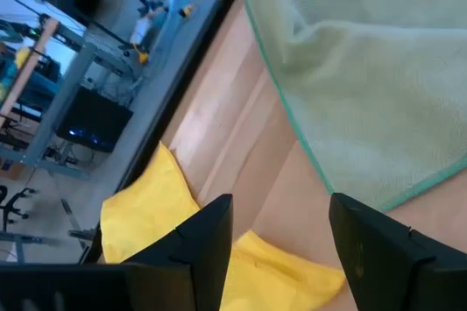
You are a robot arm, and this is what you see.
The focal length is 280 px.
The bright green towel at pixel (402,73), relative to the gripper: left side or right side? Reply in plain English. To center on the bright green towel at pixel (402,73), the arm must translate right.
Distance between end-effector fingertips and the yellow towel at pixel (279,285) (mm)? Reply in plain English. Distance from the claw tips to the yellow towel at pixel (279,285) is estimated at 130 mm.
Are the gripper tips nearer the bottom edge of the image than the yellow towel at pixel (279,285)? No.
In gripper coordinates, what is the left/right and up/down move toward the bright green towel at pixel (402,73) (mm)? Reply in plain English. To line the gripper up with the bright green towel at pixel (402,73) in its own frame, it should move 110 mm right and 44 mm up.
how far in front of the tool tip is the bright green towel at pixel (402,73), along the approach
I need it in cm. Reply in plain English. For the fingertips to be even with the bright green towel at pixel (402,73), the arm must advance 14.3 cm.
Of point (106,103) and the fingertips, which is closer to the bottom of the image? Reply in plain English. The fingertips are closer to the bottom edge than point (106,103).
